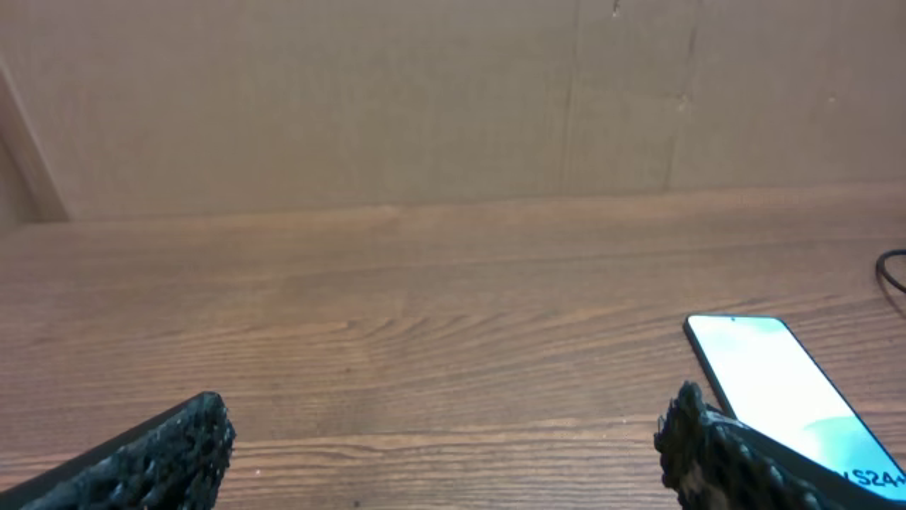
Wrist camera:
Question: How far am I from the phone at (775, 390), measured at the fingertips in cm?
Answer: Something like 30.7 centimeters.

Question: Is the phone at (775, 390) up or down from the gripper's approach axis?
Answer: Move down.

